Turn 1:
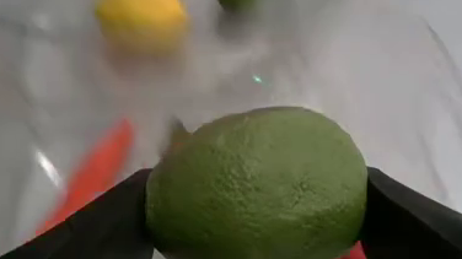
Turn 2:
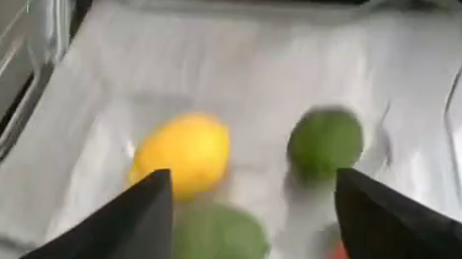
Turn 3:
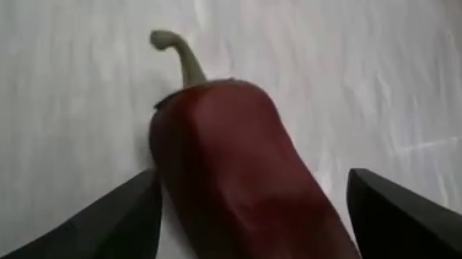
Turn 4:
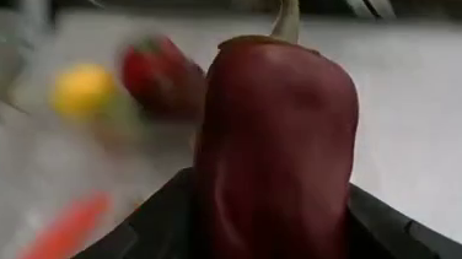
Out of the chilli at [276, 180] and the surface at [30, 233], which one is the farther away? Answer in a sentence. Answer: Looking at the chilli at [276, 180] and the surface at [30, 233], the one further back is the surface at [30, 233].
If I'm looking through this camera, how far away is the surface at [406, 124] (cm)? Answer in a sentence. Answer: From the viewpoint of this photo, the surface at [406, 124] is 40.4 cm away.
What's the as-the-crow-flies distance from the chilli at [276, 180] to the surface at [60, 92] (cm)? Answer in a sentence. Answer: The straight-line distance between the chilli at [276, 180] and the surface at [60, 92] is 34.0 cm.
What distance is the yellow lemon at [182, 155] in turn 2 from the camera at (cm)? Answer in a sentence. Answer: Seen from the camera, the yellow lemon at [182, 155] in turn 2 lies at a depth of 24.0 cm.
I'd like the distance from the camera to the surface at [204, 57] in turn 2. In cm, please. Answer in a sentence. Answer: The surface at [204, 57] in turn 2 appears at a camera distance of 35.2 cm.
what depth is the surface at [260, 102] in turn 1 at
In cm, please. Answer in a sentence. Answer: Relative to the camera, the surface at [260, 102] in turn 1 sits at a depth of 30.9 cm.
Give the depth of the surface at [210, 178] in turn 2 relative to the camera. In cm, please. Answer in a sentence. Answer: The surface at [210, 178] in turn 2 lies at roughly 24.6 cm from the camera.
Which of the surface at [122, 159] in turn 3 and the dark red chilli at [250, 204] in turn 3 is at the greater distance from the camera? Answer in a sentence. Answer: In terms of distance to the camera, between the surface at [122, 159] in turn 3 and the dark red chilli at [250, 204] in turn 3 the larger belongs to the surface at [122, 159] in turn 3.
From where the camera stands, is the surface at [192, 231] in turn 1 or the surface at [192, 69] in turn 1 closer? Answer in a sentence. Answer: For the surface at [192, 231] in turn 1 versus the surface at [192, 69] in turn 1, closer to the camera is the surface at [192, 231] in turn 1.
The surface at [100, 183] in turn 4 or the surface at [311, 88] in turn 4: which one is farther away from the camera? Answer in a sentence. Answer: Of the surface at [100, 183] in turn 4 and the surface at [311, 88] in turn 4, the more remote from the camera is the surface at [100, 183] in turn 4.
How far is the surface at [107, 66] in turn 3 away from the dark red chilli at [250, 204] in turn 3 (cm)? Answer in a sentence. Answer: The surface at [107, 66] in turn 3 and the dark red chilli at [250, 204] in turn 3 are 7.5 cm apart.
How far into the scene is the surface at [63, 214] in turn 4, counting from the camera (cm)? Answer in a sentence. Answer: From where the picture was taken, the surface at [63, 214] in turn 4 is about 33.4 cm away.
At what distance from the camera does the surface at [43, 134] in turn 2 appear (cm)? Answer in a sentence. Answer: Seen from the camera, the surface at [43, 134] in turn 2 lies at a depth of 31.4 cm.
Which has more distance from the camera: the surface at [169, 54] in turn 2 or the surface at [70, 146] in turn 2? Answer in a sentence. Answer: Out of the surface at [70, 146] in turn 2 and the surface at [169, 54] in turn 2, the one further from the camera is the surface at [169, 54] in turn 2.
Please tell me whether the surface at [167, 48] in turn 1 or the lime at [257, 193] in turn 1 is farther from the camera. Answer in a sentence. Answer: Of the surface at [167, 48] in turn 1 and the lime at [257, 193] in turn 1, the one with the larger depth is the surface at [167, 48] in turn 1.
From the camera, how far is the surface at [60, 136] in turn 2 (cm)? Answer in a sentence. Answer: The surface at [60, 136] in turn 2 sits 31.2 cm from the camera.
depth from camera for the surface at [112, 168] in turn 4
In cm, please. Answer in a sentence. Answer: The surface at [112, 168] in turn 4 lies at roughly 36.6 cm from the camera.
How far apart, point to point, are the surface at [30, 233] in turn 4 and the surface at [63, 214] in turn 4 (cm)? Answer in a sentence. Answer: distance from the surface at [30, 233] in turn 4 to the surface at [63, 214] in turn 4 is roughly 2.9 cm
